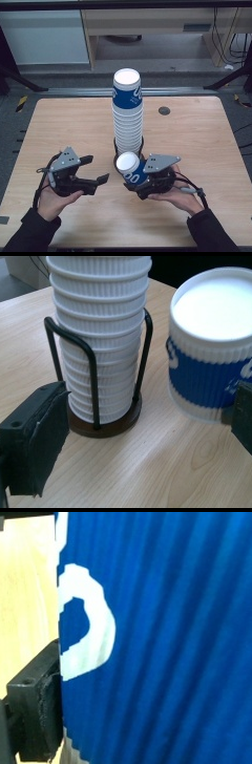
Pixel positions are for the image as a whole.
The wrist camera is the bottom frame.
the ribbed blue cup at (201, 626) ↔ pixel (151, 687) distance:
1.6 cm
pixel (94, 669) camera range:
5.8 cm
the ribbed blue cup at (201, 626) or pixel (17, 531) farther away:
Pixel (17, 531)
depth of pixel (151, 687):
5.2 cm
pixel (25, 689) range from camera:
6.6 cm
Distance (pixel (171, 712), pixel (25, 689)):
3.7 cm
